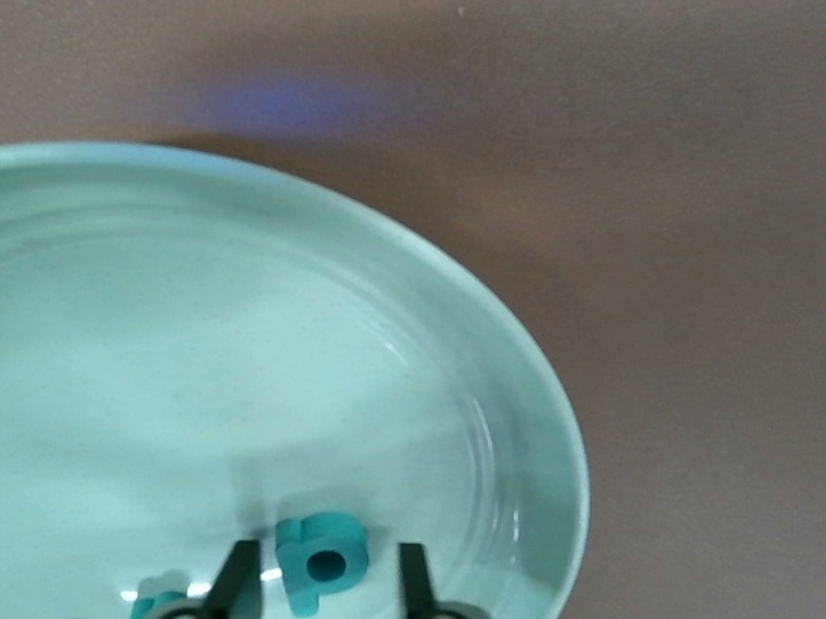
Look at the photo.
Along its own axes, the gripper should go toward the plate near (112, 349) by 46 millimetres left and 67 millimetres up.
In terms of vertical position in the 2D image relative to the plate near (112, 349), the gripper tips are further down.
